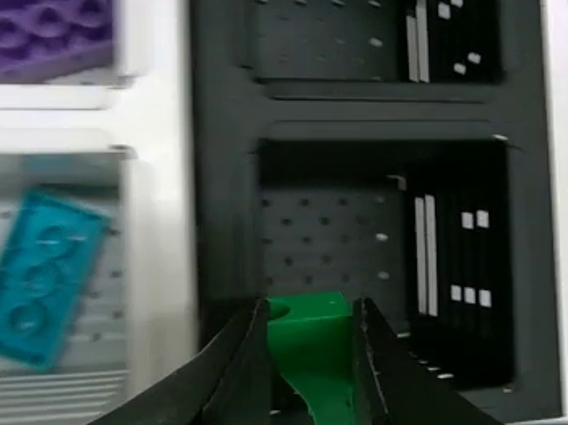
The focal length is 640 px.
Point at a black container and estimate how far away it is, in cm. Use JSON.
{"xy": [370, 83], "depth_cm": 18.4}
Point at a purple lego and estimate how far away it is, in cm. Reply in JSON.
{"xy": [46, 30], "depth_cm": 25.0}
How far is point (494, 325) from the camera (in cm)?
20.6
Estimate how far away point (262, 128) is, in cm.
17.8
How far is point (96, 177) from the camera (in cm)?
22.5
